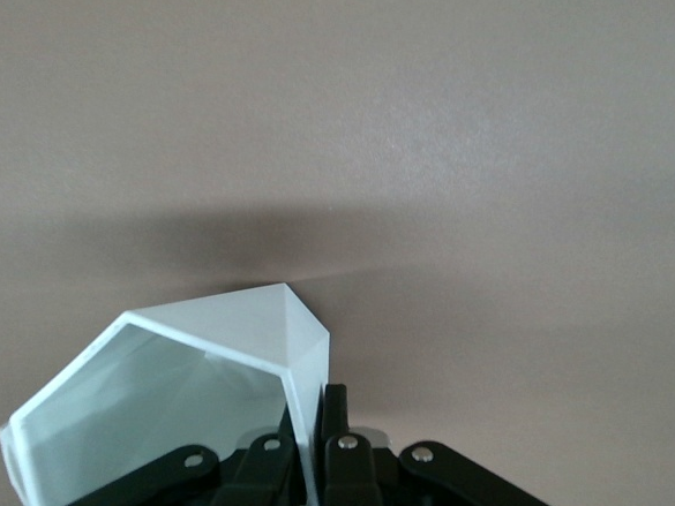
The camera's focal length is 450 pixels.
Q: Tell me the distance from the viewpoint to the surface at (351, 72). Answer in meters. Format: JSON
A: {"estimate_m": 0.192}
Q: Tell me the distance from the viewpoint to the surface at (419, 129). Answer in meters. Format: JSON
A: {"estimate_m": 0.195}
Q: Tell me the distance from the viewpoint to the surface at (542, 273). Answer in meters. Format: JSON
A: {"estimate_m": 0.203}
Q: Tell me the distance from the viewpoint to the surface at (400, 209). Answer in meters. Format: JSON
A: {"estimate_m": 0.201}
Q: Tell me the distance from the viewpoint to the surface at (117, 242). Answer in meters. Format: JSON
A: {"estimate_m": 0.207}
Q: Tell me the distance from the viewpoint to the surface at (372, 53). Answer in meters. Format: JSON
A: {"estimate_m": 0.191}
